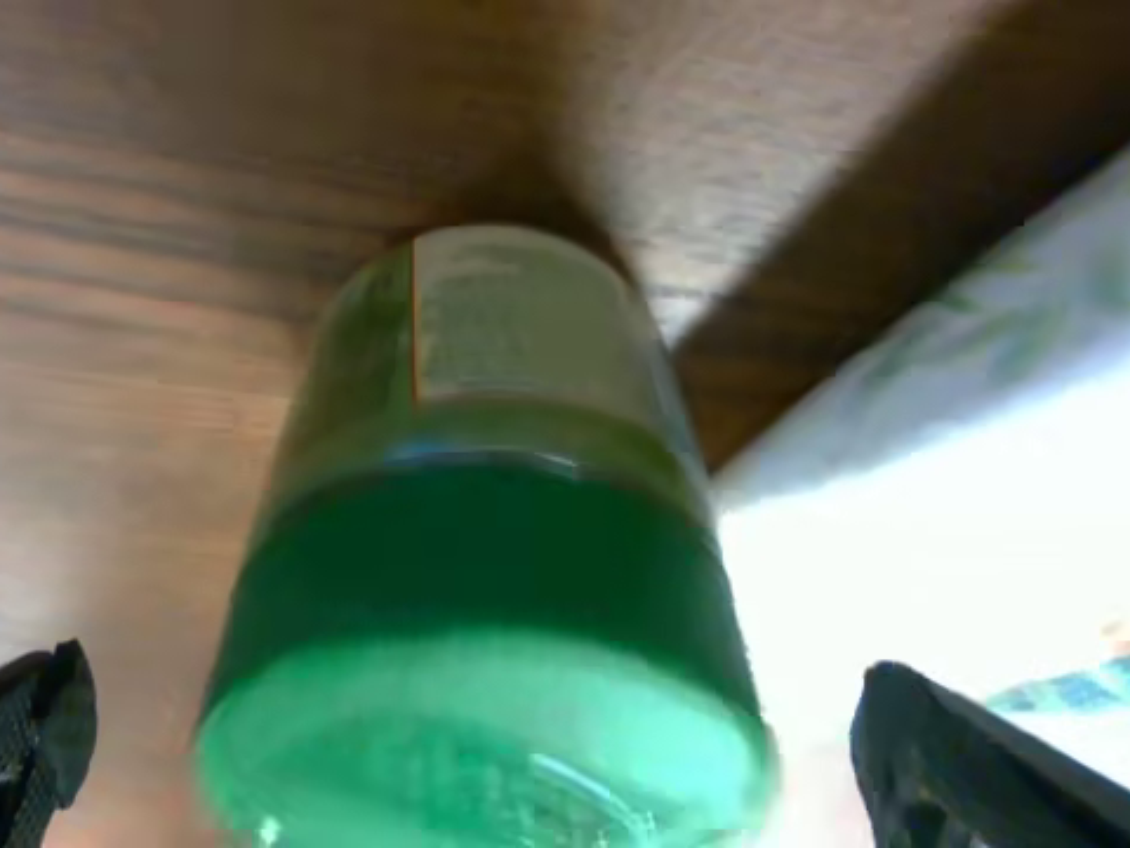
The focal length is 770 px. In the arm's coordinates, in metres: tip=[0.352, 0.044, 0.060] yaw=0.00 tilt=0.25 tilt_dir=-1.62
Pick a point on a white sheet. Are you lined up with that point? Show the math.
White sheet: at (980, 472)
Where the gripper would land: (450, 701)
Gap right in the picture: about 0.078 m
Gap up in the picture: about 0.011 m
Picture right, in the arm's axes = (cos(yaw), sin(yaw)) = (cos(0.00), sin(0.00)) = (1.000, 0.000)
Picture up, in the arm's axes = (-sin(yaw), cos(yaw)) = (0.000, 1.000)
Move = gap right * picture right + gap up * picture up = 0.078 * (1.000, 0.000) + 0.011 * (0.000, 1.000) = (0.078, 0.011) m
Target = tip + move = (0.352, 0.044) + (0.078, 0.011) = (0.430, 0.055) m
Distance to move = sqrt(0.078^2 + 0.011^2) = 0.079 m
Lined up (within 0.02 m)? 0.079 >= 0.02, so no
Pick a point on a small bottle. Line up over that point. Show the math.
Small bottle: at (495, 472)
Where the gripper would land: (450, 701)
Gap right in the picture: about 0.004 m
Gap up in the picture: about 0.033 m
Picture right, in the arm's axes = (cos(yaw), sin(yaw)) = (cos(0.00), sin(0.00)) = (1.000, 0.000)
Picture up, in the arm's axes = (-sin(yaw), cos(yaw)) = (0.000, 1.000)
Move = gap right * picture right + gap up * picture up = 0.004 * (1.000, 0.000) + 0.033 * (0.000, 1.000) = (0.004, 0.033) m
Target = tip + move = (0.352, 0.044) + (0.004, 0.033) = (0.356, 0.077) m
Distance to move = sqrt(0.004^2 + 0.033^2) = 0.033 m
Lined up already (within 0.02 m)? 0.033 >= 0.02, so no
